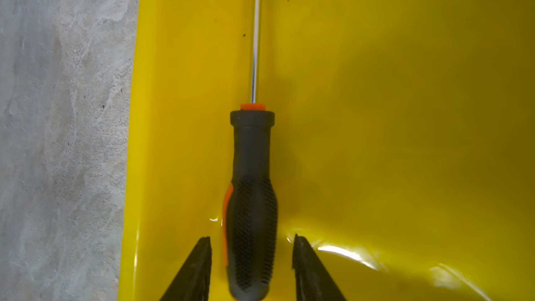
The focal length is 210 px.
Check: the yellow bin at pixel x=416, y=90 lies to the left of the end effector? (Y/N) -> N
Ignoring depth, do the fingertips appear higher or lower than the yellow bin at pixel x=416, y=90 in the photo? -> lower
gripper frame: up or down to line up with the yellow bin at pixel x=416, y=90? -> up
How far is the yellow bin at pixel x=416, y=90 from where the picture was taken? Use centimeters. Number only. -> 10.5
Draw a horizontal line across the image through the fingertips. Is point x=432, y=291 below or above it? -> below
